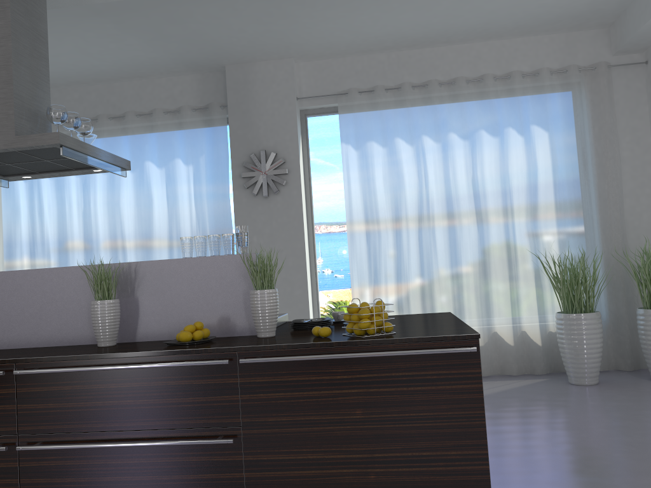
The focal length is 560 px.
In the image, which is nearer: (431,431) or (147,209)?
(431,431)

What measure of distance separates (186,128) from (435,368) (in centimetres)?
461

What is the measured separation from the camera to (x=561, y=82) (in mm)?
5823

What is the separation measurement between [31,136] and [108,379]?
1617 mm

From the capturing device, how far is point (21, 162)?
3.78 metres

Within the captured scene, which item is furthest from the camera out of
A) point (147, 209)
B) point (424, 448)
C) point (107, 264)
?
point (147, 209)

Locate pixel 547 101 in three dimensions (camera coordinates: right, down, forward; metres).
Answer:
(2.27, -1.45, 5.76)

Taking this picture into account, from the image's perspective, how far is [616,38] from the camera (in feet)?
18.6

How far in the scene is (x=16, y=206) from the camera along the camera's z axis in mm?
6482

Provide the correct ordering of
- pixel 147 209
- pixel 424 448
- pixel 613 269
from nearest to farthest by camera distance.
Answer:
pixel 424 448 < pixel 613 269 < pixel 147 209

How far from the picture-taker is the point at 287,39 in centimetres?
559

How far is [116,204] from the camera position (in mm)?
6324

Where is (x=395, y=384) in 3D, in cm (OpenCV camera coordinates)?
(31, 62, 250)

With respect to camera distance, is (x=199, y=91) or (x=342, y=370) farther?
(x=199, y=91)

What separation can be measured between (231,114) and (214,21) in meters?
1.18

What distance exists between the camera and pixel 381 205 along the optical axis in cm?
597

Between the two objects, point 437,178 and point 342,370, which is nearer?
point 342,370

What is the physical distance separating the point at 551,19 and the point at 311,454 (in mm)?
4913

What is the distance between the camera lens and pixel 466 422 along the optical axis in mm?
2453

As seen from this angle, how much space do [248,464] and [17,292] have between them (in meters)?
1.73

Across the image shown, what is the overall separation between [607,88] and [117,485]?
5602 millimetres

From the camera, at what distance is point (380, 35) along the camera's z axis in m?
5.65

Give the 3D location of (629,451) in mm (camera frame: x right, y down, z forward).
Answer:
(1785, 1220, 3314)
